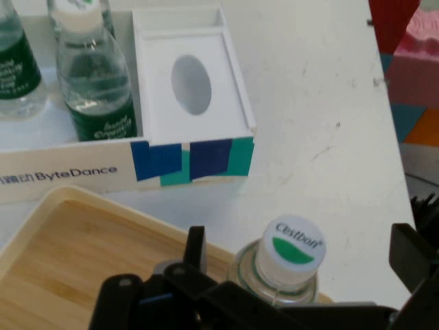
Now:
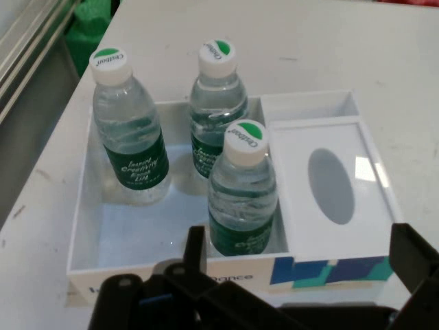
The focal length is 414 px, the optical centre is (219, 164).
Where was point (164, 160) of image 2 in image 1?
[32, 70]
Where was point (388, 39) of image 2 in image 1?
out of view
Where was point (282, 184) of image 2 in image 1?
[145, 84]
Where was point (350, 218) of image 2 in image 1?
[205, 109]
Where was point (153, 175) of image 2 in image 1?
[20, 83]
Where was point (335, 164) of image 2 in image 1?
[198, 68]
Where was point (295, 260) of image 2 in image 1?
[150, 145]
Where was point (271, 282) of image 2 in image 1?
[138, 178]
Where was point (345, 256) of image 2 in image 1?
[196, 139]
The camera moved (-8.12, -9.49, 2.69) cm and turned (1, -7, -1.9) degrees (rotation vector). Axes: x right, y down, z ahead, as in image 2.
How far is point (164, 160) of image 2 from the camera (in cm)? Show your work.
Same point in image 1: (32, 70)
Lens distortion: small
Without the rotation = (32, 70) rotated by (-1, 7, 1.9) degrees = (93, 77)
Disparity in y = 77 - 160 = -83 px
Pixels from centre = 77 - 164 = -87 px
Depth = (focal length × move down - pixels from centre × move ahead) / disparity = (414 × (-9.49) - (-87) × 2.69) / (-83) = (-3928.86 - (-234.03)) / (-83) = -3694.83 / (-83) = 44.5 cm
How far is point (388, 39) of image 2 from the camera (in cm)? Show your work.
Same point in image 1: out of view, so can't triangulate
Estimated depth ≈ 64.8 cm
